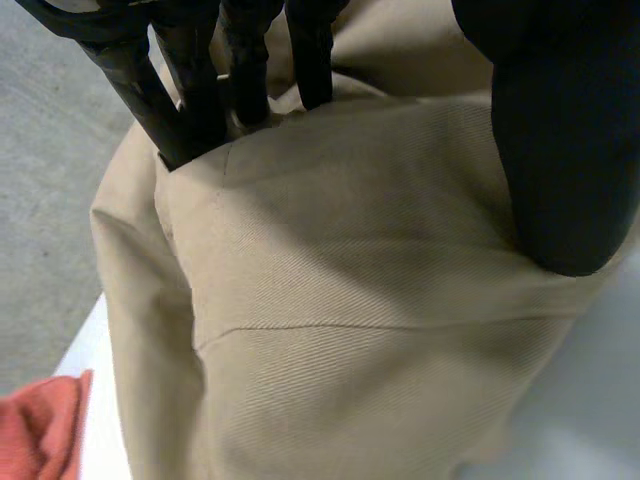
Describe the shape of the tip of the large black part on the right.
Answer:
Rounded and blunt.
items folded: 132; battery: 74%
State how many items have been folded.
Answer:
132 items
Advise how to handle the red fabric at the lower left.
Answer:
Pinch a fold and lift gently.
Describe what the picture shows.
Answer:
Black robotic fingers are over a beige twill garment on a white surface, with a bit of red fabric at the lower left and a grey floor behind.
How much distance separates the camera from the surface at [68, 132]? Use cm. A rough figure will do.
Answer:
About 60cm.
